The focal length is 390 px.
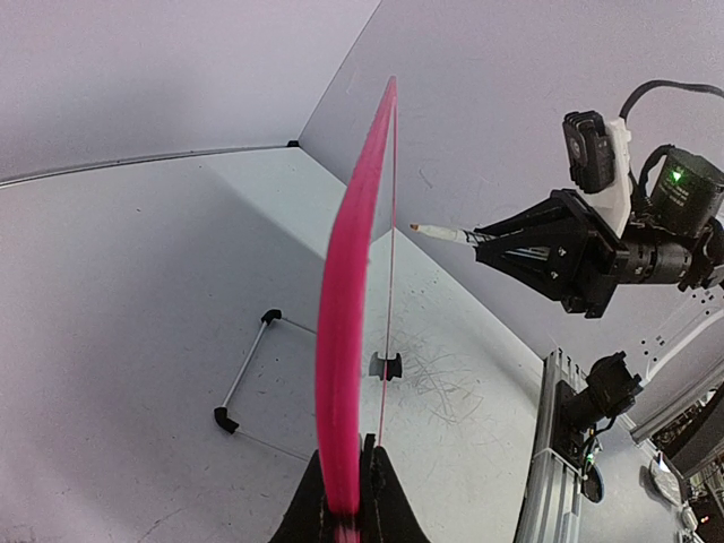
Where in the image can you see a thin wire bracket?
(240,376)

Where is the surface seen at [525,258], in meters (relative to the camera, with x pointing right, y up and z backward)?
(0.134, 0.005, -0.278)

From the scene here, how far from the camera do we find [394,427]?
39.7 cm

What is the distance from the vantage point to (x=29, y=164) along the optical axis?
37.6cm

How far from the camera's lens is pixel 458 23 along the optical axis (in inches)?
25.01

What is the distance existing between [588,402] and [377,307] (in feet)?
1.245

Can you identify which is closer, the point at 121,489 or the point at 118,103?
the point at 121,489

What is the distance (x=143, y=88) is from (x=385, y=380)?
518 mm

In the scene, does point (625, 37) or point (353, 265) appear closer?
point (353, 265)

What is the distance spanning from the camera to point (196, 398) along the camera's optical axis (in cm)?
30.5

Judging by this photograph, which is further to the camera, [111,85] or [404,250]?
[404,250]

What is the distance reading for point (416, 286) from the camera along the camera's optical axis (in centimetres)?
65.0

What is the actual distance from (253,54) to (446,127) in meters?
0.388

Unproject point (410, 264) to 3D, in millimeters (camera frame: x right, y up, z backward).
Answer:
(106, 1, -700)

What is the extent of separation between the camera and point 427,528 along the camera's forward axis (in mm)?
313

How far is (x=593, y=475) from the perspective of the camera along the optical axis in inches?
18.78

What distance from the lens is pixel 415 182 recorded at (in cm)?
77.6

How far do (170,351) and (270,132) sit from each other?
1.915ft
